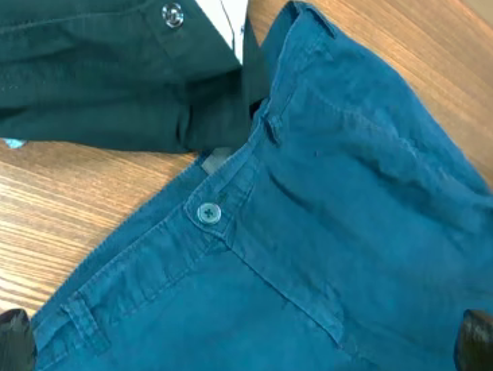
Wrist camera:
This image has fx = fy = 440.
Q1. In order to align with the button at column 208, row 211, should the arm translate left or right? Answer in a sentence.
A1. With the gripper as reference, the button at column 208, row 211 sits to the left.

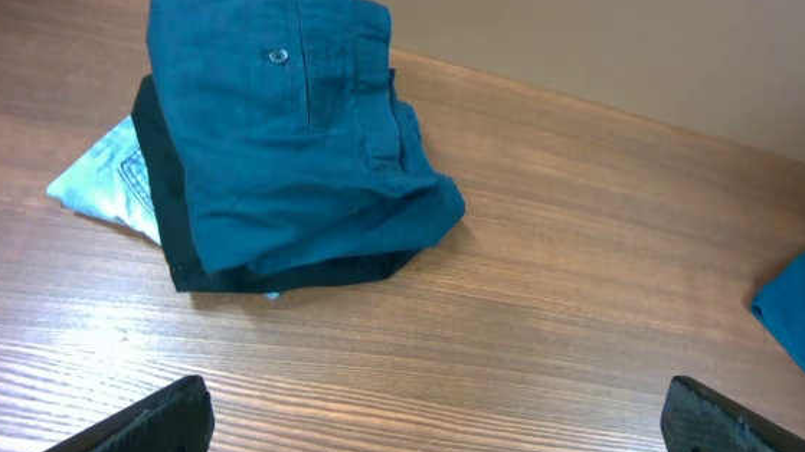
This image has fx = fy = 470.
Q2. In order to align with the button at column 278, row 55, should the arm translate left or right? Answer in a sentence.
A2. With the gripper as reference, the button at column 278, row 55 sits to the left.

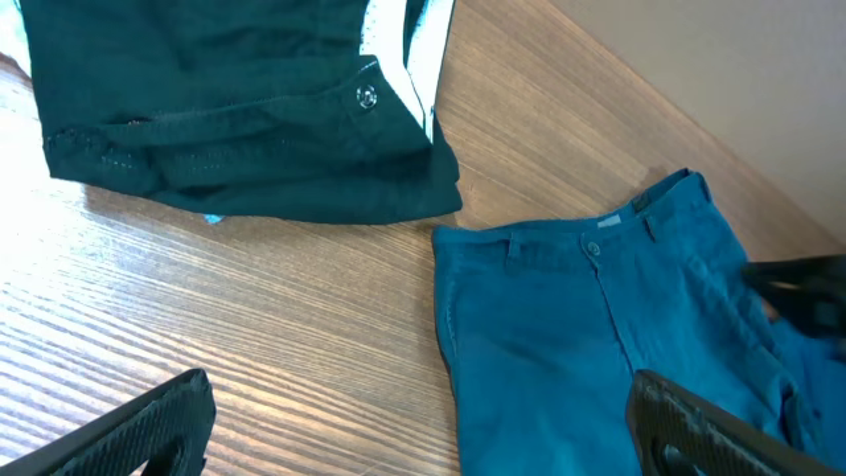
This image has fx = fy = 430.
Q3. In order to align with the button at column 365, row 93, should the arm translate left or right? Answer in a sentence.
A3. With the gripper as reference, the button at column 365, row 93 sits to the left.

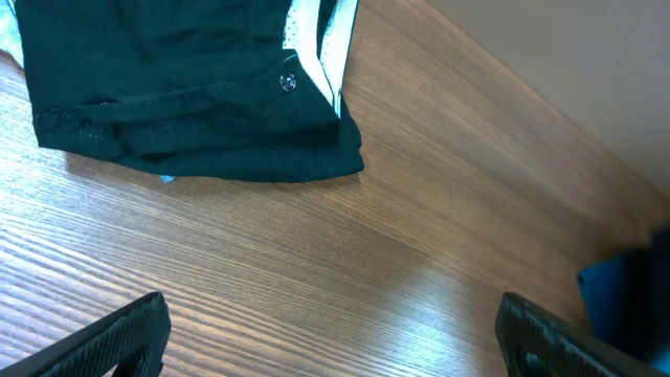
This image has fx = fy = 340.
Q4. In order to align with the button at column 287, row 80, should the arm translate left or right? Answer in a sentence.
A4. With the gripper as reference, the button at column 287, row 80 sits to the left.

